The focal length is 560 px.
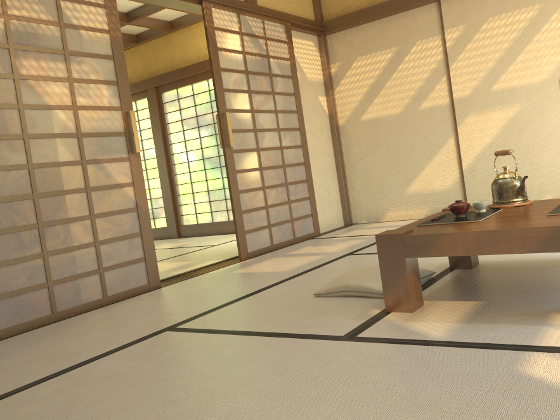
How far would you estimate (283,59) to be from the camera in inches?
224

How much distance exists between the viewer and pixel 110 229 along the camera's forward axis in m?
3.85

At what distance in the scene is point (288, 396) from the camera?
67.8 inches

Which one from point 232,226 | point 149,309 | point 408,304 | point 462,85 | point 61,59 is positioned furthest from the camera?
point 232,226

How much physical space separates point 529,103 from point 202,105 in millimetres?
4250

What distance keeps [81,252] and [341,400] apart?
250cm

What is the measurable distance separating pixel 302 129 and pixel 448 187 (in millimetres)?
1660

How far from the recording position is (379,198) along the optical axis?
252 inches

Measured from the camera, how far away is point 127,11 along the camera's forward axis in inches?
282

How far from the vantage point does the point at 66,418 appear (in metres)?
1.83

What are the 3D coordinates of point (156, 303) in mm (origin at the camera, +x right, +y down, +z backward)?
(-763, 580, -3518)

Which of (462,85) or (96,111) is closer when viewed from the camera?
(96,111)

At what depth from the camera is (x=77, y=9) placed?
3773 mm

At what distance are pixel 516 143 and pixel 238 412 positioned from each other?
4.67 metres

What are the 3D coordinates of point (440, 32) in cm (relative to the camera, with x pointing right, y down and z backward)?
(166, -184, -576)

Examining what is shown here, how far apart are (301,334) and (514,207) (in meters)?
1.30

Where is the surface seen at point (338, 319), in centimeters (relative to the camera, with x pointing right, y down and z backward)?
(26, 49, -251)

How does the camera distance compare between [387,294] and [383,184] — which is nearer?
[387,294]

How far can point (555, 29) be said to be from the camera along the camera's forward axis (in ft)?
16.8

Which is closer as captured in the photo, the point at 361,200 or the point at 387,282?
the point at 387,282

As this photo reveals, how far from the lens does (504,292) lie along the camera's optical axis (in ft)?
8.31

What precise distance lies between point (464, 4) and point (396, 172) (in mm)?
1863

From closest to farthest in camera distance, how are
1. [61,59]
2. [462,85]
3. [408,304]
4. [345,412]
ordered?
[345,412]
[408,304]
[61,59]
[462,85]
